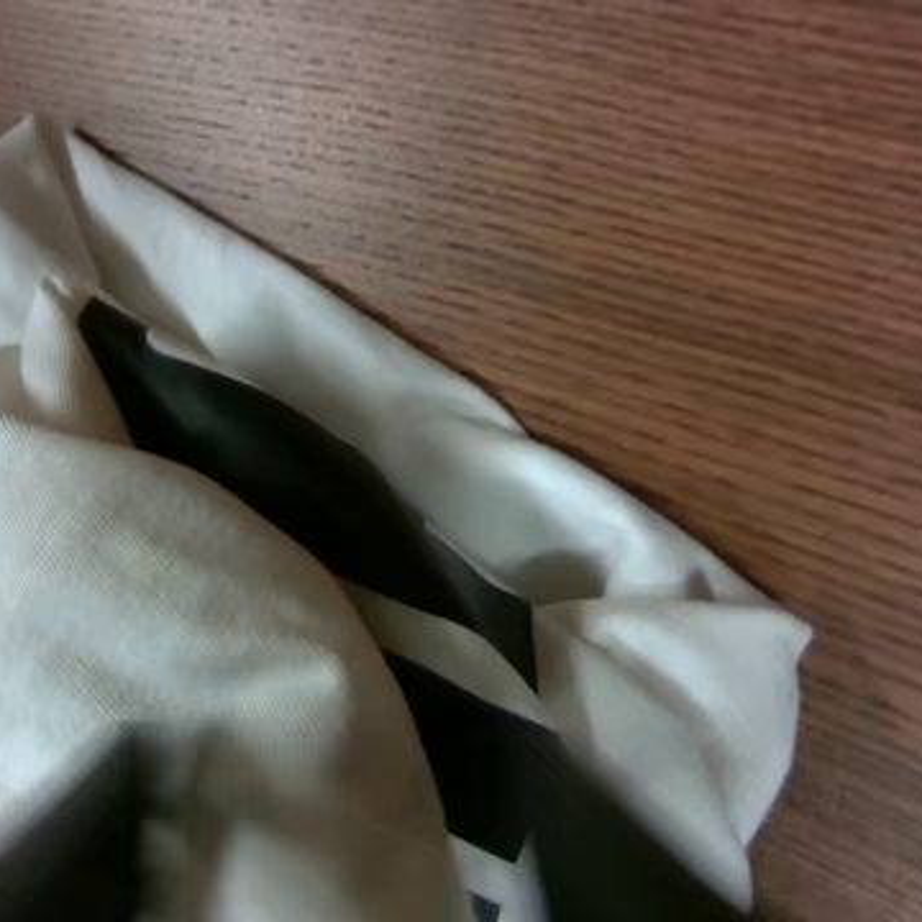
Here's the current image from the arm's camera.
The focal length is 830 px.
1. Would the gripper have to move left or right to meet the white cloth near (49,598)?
left
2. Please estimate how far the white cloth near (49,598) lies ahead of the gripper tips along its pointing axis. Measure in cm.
0.8
